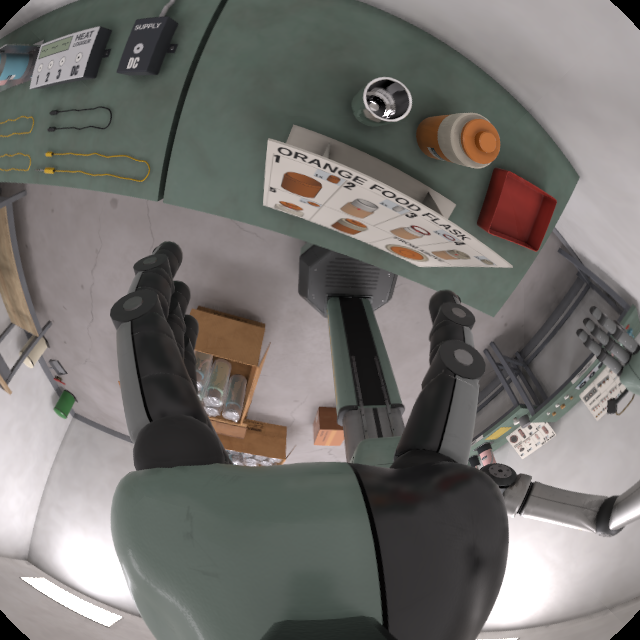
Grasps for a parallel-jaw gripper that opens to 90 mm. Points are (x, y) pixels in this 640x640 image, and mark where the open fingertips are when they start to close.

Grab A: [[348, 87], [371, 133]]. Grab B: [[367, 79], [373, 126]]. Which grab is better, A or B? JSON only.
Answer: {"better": "B", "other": "slips"}

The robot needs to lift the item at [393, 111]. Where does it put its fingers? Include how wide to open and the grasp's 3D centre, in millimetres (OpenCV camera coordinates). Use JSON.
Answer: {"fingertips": [[355, 92], [379, 126]], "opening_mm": 90, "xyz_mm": [98, -429, 403]}

